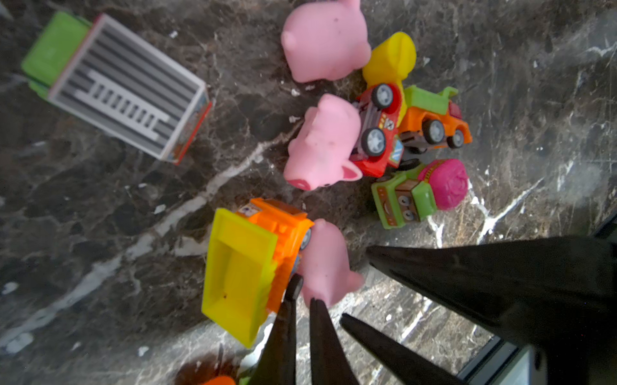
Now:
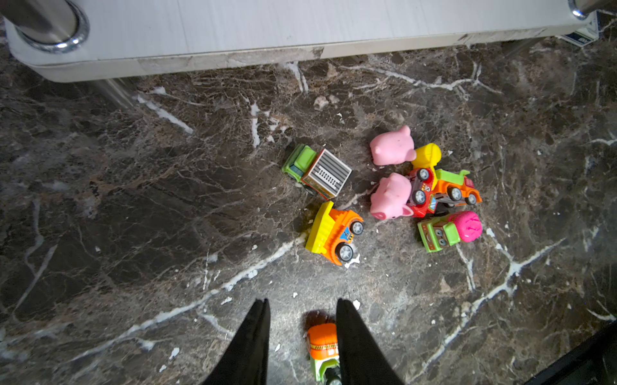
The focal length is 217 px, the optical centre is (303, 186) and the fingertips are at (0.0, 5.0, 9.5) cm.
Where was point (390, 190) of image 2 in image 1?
[317, 133]
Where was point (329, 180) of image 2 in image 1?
[138, 117]
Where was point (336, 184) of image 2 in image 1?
[157, 126]
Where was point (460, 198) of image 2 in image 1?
[442, 139]
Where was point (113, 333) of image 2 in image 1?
out of view
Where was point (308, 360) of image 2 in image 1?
out of view
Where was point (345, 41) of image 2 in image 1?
out of view
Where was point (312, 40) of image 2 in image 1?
out of view
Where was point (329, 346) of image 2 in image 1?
out of view
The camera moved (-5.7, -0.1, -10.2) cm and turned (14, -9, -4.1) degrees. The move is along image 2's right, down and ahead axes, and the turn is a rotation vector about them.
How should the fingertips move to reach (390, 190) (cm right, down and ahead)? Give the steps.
In image 1: (317, 133)
Lens distortion: small
Without the rotation = (317, 133) rotated by (-14, 9, 4.1) degrees = (353, 189)
Disparity in x = 353 - 390 = -37 px
Pixels from centre = 353 - 303 = 50 px
Depth = (focal length · move right - pixels from centre · move ahead) / disparity = (217 · (-5.7) - 50 · (-10.2)) / (-37) = (-1236.9 - (-510)) / (-37) = -726.9 / (-37) = 19.6 cm
Right of the camera = (x - centre x) · depth / focal length = (390 - 303) · 19.6 / 217 = 7.9 cm
Down from the camera = (y - centre y) · depth / focal length = (190 - 186) · 19.6 / 217 = 0.4 cm
Offset = (right, down, depth) - fingertips = (7.9, 0.4, 19.6) - (0.0, 5.0, 9.5) = (7.9, -4.6, 10.1) cm
Between the fingers? no
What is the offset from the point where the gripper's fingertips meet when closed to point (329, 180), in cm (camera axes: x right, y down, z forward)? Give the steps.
In image 1: (138, 117)
Lens distortion: small
Without the rotation = (138, 117) rotated by (-14, 9, 4.1) degrees = (195, 167)
Disparity in x = 195 - 329 = -134 px
Pixels from centre = 195 - 303 = -108 px
Depth = (focal length · move right - pixels from centre · move ahead) / disparity = (217 · (-5.7) - (-108) · (-10.2)) / (-134) = (-1236.9 - 1101.6) / (-134) = -2338.5 / (-134) = 17.5 cm
Right of the camera = (x - centre x) · depth / focal length = (329 - 303) · 17.5 / 217 = 2.1 cm
Down from the camera = (y - centre y) · depth / focal length = (180 - 186) · 17.5 / 217 = -0.5 cm
Offset = (right, down, depth) - fingertips = (2.1, -0.5, 17.5) - (0.0, 5.0, 9.5) = (2.1, -5.5, 8.0) cm
Between the fingers? no
